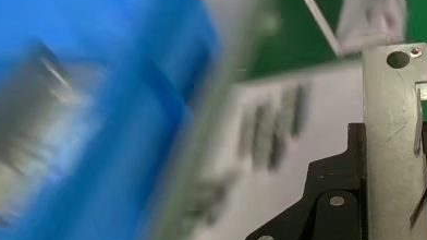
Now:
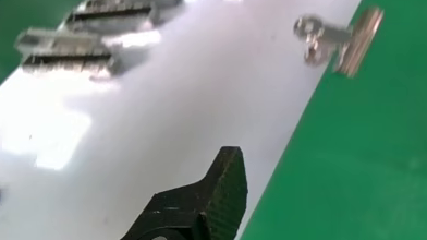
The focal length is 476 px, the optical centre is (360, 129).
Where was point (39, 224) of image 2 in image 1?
out of view
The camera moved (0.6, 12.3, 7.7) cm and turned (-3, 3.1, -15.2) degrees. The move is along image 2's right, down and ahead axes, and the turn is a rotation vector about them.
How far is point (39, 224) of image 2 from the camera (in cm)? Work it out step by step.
In image 1: out of view, so can't triangulate
Depth ≈ 44.0 cm
